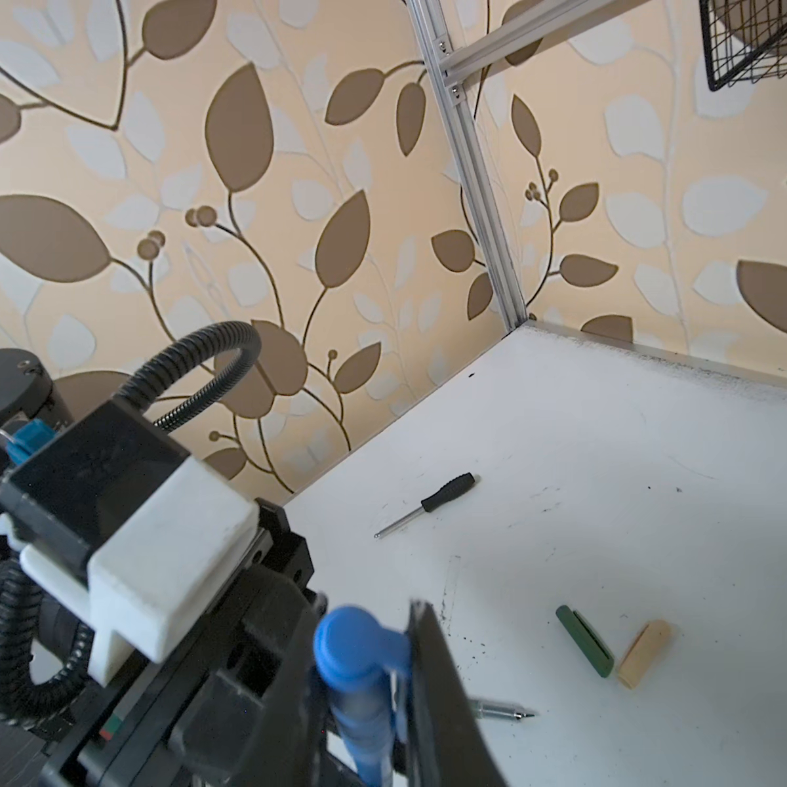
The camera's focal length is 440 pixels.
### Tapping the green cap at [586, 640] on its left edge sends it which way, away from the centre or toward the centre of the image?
Away from the centre.

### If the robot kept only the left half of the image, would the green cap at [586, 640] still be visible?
No.

